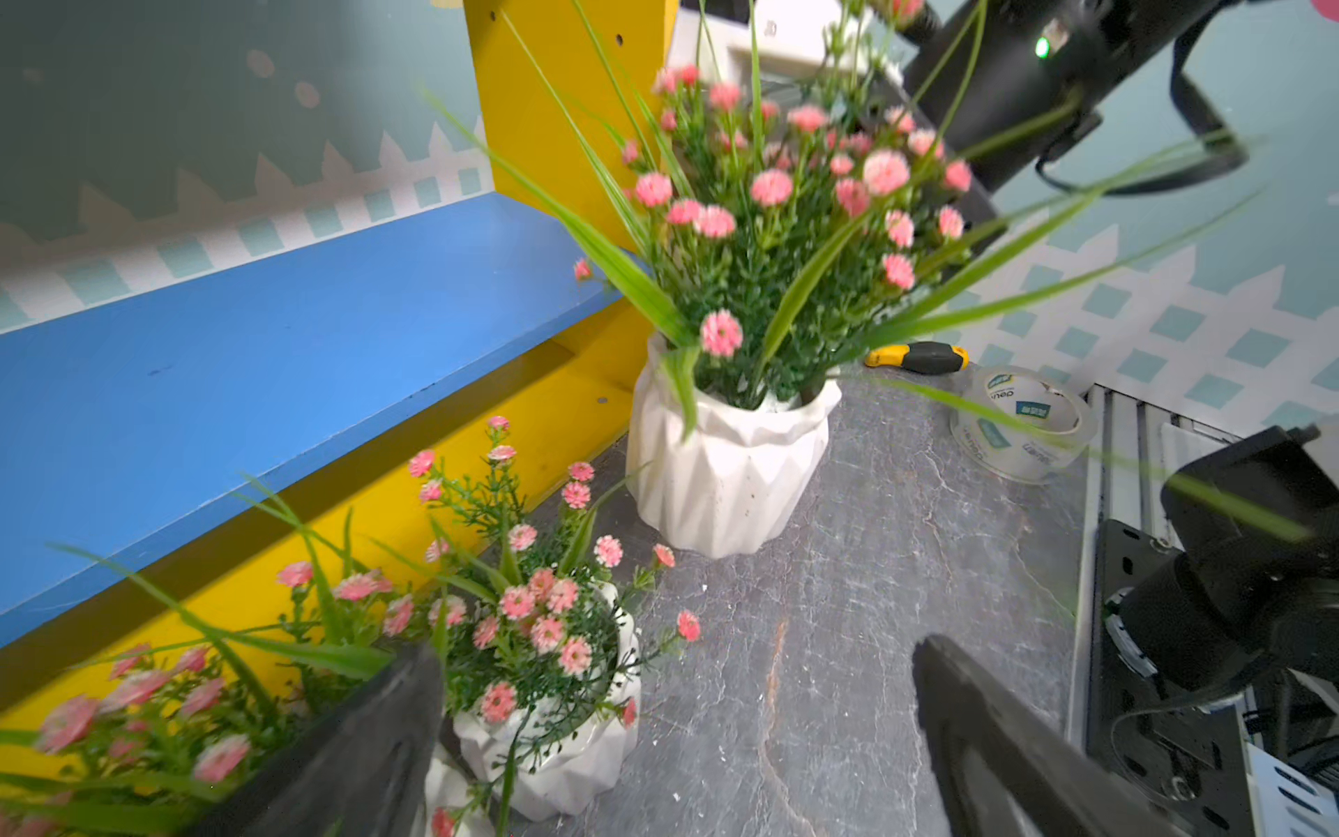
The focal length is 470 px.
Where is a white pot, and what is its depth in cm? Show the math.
Location: (718, 486)
Opposite edges: (629, 432), (810, 479)
Apparent size = √((810 − 629)² + (479 − 432)²) = 187 px
Physical size ≈ 8.3 cm
Depth = focal length × physical size / apparent size = 470 × 8.3 / 187 = 20.9 cm
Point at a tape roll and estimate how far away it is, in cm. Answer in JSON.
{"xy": [1020, 455], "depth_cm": 40.3}
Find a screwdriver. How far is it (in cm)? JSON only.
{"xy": [932, 358], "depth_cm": 50.9}
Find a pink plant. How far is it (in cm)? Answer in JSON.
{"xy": [225, 754], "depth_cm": 11.2}
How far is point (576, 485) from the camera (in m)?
0.184
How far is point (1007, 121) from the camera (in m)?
0.156
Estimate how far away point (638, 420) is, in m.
0.208
